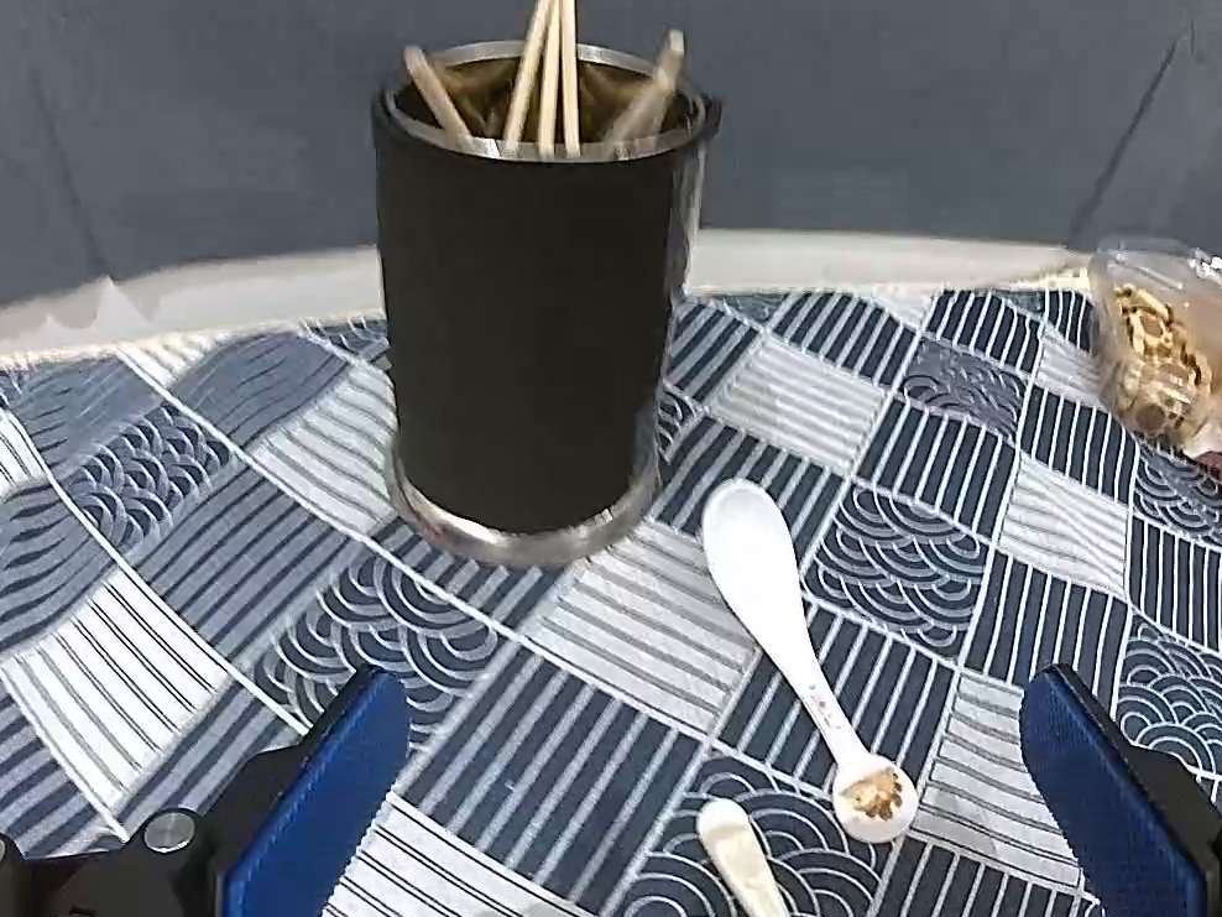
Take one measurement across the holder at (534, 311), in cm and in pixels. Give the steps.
Actual size ≈ 8.9 cm
Opposite edges: (389, 321), (668, 325)
Size in the image = √((668 − 389)² + (325 − 321)²) = 279 px
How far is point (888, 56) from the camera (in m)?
0.388
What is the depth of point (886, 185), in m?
0.462
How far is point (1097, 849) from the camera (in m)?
0.082
